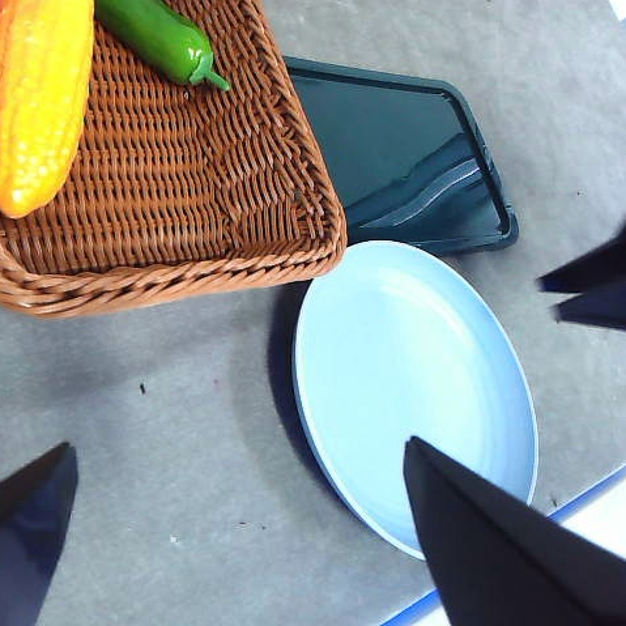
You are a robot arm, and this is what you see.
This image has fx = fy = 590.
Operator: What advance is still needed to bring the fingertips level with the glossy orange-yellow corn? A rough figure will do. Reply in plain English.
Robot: The glossy orange-yellow corn: 18 cm.
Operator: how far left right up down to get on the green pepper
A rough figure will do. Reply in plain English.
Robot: 5 cm to the left and 10 cm up, then it's aligned.
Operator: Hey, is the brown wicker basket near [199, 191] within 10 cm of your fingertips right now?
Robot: no
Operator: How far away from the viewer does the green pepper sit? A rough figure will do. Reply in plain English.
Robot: 34 cm from the camera.
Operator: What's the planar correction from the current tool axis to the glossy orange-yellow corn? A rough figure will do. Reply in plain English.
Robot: Shift it 9 cm to the left and 7 cm up.
